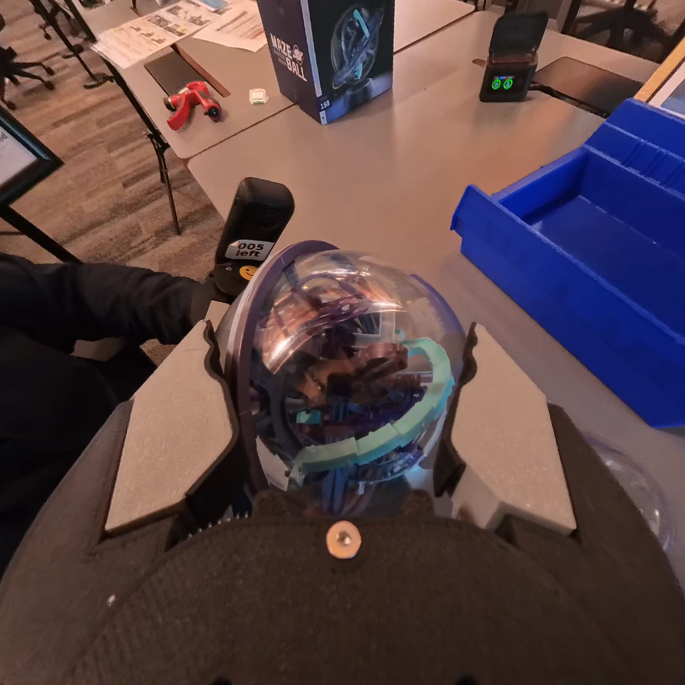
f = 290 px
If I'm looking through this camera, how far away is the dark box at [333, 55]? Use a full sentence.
The distance from the camera to the dark box at [333, 55] comes out to 47.4 centimetres.

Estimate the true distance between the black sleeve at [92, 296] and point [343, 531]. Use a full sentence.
As the crow flies, the black sleeve at [92, 296] to point [343, 531] is 44.4 centimetres.

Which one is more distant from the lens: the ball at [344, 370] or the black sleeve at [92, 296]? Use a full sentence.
Of the ball at [344, 370] and the black sleeve at [92, 296], the one farther from the camera is the black sleeve.

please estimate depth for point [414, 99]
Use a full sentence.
The depth of point [414, 99] is 54.5 centimetres.

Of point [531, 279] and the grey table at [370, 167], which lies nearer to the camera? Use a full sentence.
From the camera's viewpoint, the closer of point [531, 279] and the grey table at [370, 167] is point [531, 279].

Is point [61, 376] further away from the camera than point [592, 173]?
No.

